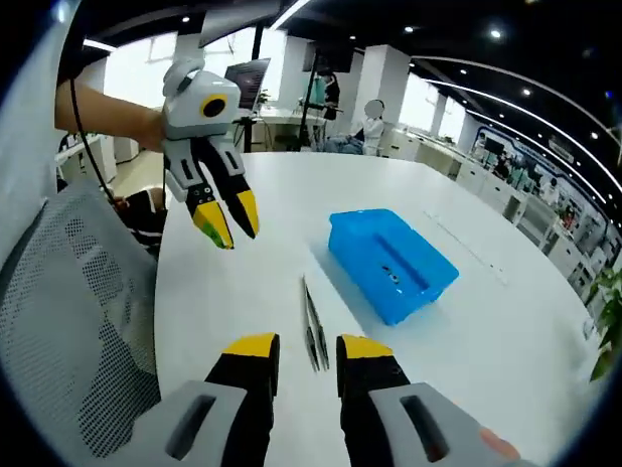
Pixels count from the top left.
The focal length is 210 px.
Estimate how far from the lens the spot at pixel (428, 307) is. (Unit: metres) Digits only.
0.246
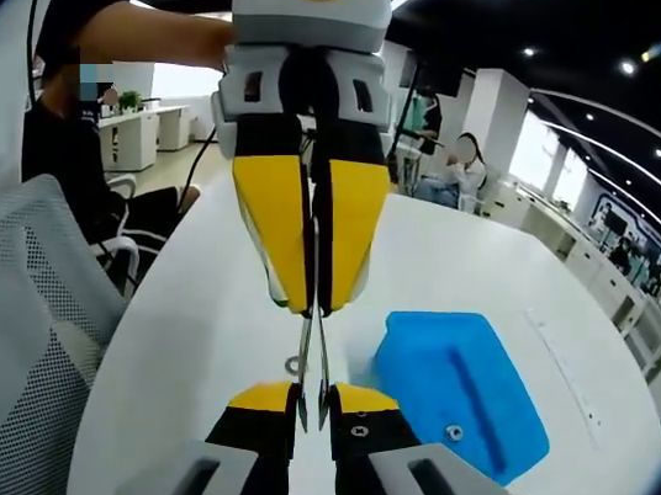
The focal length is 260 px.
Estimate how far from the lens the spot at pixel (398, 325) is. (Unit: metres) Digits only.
0.207
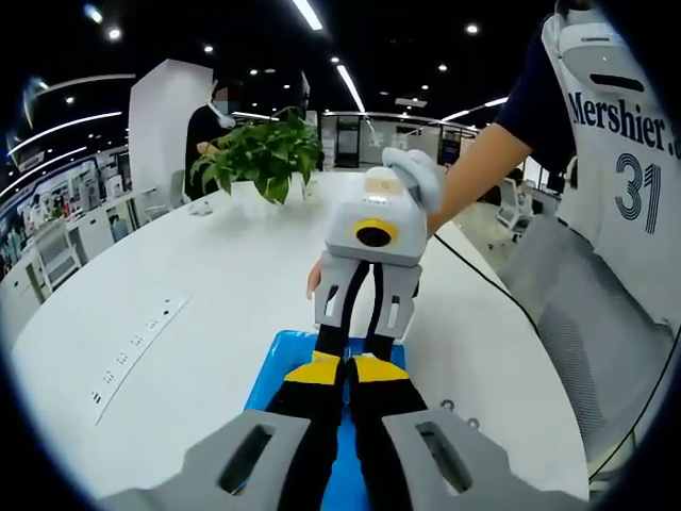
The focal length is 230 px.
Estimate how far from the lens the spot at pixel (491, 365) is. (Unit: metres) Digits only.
0.213
